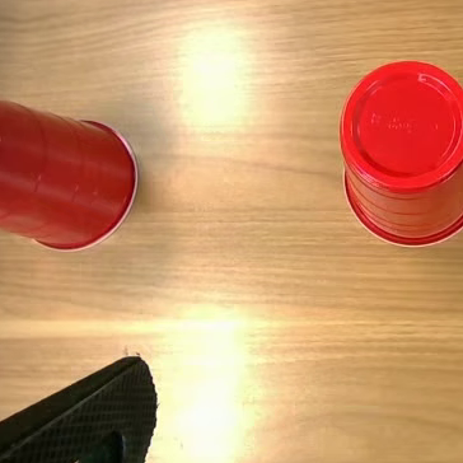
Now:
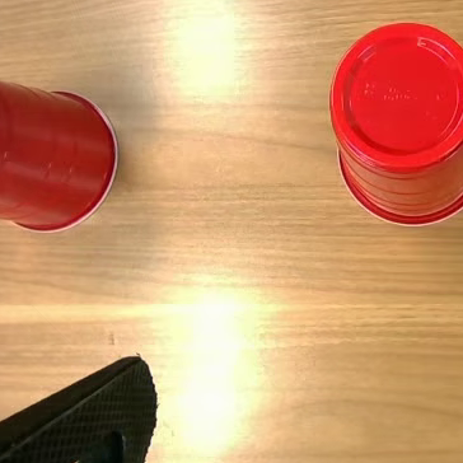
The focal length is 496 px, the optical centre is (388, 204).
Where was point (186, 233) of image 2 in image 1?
[199, 252]
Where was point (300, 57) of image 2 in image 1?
[310, 91]
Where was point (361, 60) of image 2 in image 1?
[369, 93]
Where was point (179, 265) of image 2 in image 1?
[193, 283]
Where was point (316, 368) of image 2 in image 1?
[320, 382]
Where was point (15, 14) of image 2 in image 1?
[48, 50]
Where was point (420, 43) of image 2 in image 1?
[421, 79]
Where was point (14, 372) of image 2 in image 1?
[31, 385]
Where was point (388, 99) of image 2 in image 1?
[392, 128]
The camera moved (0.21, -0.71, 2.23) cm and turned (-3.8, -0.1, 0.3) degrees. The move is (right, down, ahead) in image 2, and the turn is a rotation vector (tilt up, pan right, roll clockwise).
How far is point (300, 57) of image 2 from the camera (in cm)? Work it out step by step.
Same point in image 1: (310, 91)
Lens distortion: small
With the camera's turn undone = (310, 91) rotated by (3.8, 0.1, -0.3) degrees = (309, 56)
Disparity in x = 309 - 300 = 9 px, too small to triangulate
Estimated depth ~ 32.7 cm
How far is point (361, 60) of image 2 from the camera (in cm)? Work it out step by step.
Same point in image 1: (369, 93)
Lens distortion: small
With the camera's turn undone = (369, 93) rotated by (3.8, 0.1, -0.3) degrees = (369, 58)
Disparity in x = 369 - 361 = 8 px, too small to triangulate
Estimated depth ~ 20.5 cm
